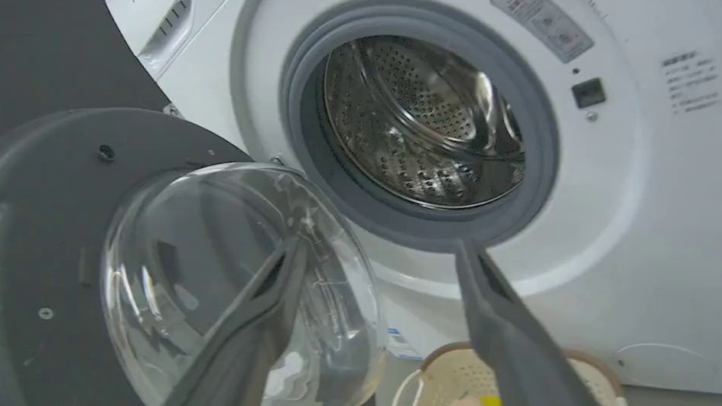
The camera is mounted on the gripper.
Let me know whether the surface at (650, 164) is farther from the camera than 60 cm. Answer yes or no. No.
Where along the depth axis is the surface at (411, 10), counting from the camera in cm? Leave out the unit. 33
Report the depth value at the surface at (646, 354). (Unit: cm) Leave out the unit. 45
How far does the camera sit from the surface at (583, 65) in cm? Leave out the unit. 29
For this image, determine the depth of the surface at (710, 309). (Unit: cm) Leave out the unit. 36
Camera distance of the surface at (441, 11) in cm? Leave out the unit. 32
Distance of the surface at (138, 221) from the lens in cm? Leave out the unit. 29
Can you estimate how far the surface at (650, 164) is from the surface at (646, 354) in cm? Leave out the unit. 30
